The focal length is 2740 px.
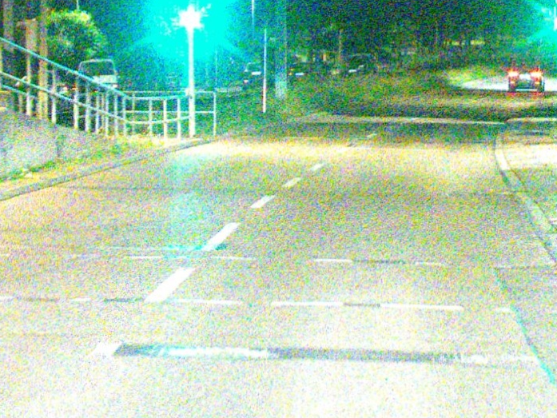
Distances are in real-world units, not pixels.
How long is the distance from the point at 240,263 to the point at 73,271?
1.58 m

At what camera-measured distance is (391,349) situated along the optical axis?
1518cm

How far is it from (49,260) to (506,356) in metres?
7.17

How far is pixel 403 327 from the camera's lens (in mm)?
16628

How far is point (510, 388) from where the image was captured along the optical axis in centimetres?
1353

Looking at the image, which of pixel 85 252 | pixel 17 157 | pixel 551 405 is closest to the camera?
pixel 551 405

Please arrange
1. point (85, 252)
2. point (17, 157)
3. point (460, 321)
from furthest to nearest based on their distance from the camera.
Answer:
point (17, 157), point (85, 252), point (460, 321)

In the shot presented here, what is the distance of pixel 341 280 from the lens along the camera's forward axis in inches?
790

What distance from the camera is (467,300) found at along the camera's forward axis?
18.6 meters

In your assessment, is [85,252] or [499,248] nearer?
[85,252]

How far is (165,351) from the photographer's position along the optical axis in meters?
14.9

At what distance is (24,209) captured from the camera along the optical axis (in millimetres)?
28985

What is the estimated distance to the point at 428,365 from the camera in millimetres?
14540

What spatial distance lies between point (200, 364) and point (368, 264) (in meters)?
7.68

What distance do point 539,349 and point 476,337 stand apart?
72 cm

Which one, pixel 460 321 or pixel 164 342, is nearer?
pixel 164 342

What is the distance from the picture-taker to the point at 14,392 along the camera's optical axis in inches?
513

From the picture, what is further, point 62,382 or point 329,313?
point 329,313

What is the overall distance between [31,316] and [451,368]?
11.8 feet

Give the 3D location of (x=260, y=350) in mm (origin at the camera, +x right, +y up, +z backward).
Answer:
(-100, -770, -15047)

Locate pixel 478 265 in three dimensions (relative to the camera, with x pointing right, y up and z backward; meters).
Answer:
(1.61, -0.45, -22.13)

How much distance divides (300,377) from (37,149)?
21240 mm

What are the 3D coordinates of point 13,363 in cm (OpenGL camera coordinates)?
(-137, -79, -1430)
